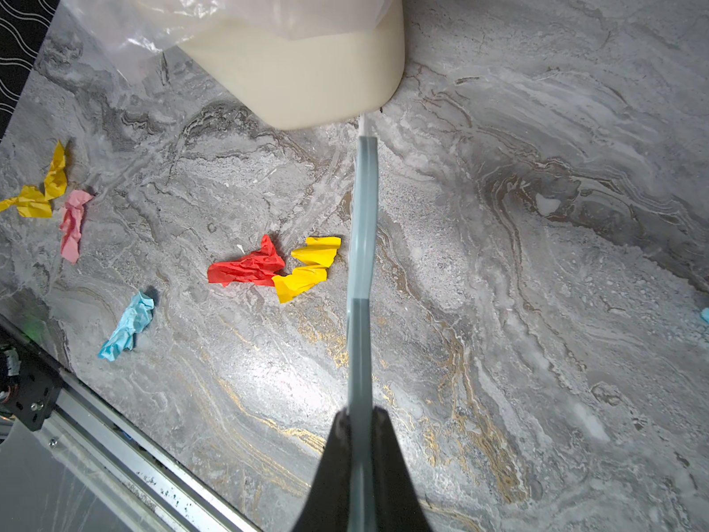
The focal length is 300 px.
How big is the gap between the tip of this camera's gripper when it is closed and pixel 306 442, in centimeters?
25.7

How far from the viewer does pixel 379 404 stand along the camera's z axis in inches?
11.75

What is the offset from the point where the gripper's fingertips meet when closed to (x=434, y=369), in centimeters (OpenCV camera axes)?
(7.7, 4.4, 19.2)

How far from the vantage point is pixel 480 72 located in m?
0.303

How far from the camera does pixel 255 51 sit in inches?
8.60

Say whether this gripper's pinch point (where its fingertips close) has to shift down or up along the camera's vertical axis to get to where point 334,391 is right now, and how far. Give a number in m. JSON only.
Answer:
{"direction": "down", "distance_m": 0.073}

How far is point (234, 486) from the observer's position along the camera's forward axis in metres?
0.333

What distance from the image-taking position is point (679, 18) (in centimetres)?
25.8

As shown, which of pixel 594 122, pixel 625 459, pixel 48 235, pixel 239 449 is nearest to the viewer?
pixel 625 459

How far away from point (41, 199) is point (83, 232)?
9.0cm

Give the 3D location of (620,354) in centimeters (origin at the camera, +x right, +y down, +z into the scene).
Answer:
(22.4, 7.0, 24.8)

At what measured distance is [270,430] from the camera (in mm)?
328

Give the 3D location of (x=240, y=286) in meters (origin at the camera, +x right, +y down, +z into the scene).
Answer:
(-0.135, 0.022, 0.357)

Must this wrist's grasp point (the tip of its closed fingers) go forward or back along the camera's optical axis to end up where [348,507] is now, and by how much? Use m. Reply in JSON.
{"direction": "back", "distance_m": 0.028}

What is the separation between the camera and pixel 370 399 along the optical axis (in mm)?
87

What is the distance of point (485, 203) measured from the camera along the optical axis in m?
0.289

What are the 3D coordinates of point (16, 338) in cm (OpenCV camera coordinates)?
(-50.3, 10.0, 45.3)

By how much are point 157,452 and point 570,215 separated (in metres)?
0.508

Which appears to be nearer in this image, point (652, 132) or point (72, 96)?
point (652, 132)

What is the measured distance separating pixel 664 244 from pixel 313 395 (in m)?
0.346

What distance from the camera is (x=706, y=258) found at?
9.36 inches

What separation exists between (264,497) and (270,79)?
15.22 inches

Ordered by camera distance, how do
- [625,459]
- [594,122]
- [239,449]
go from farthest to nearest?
[239,449], [594,122], [625,459]

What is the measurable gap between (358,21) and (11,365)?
23.52 inches

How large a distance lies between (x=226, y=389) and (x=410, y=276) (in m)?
0.242

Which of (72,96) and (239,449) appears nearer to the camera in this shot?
(239,449)

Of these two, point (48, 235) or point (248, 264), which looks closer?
point (248, 264)
